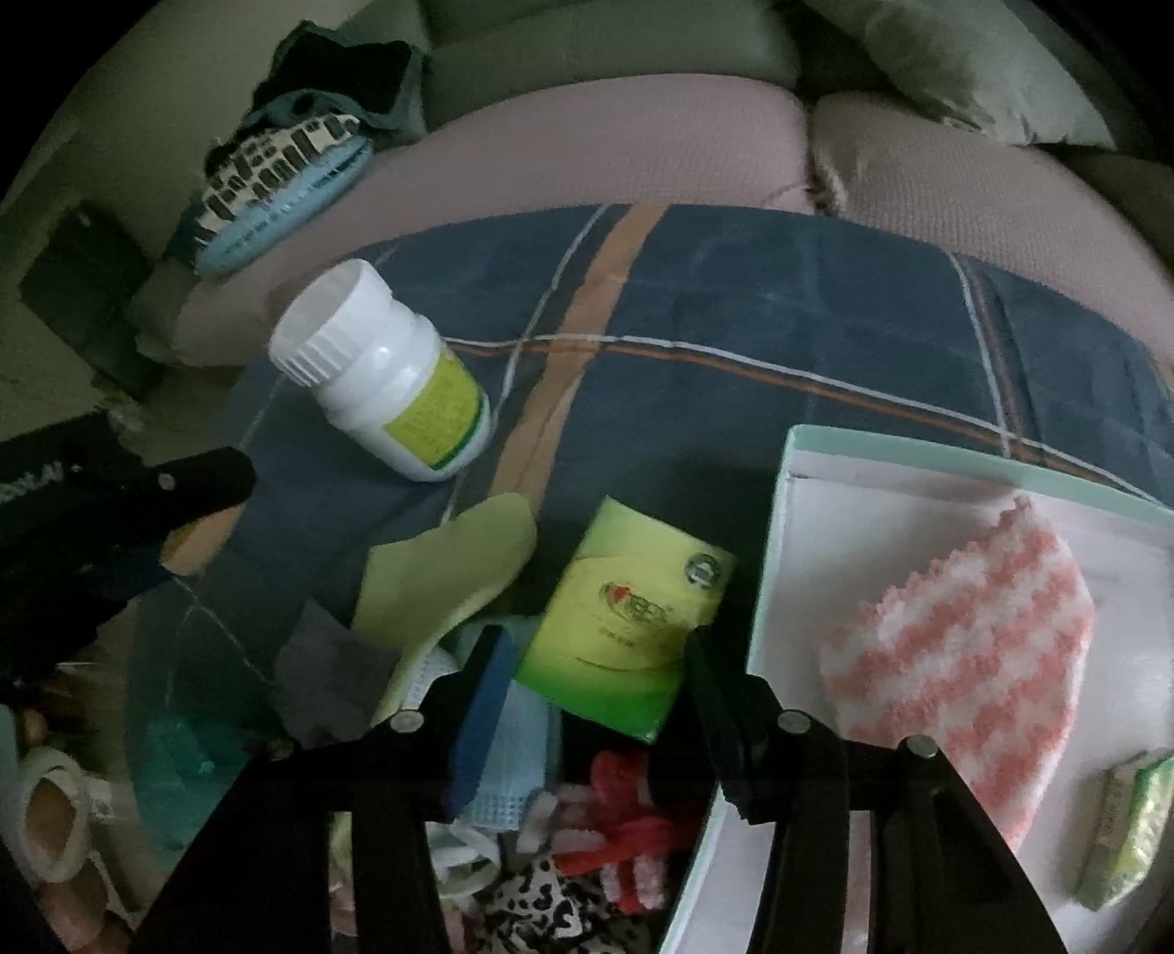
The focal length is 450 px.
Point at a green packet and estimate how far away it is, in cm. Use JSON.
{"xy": [605, 654], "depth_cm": 12.7}
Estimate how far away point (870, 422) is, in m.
0.155
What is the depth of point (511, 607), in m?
0.165
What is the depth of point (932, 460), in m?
0.123
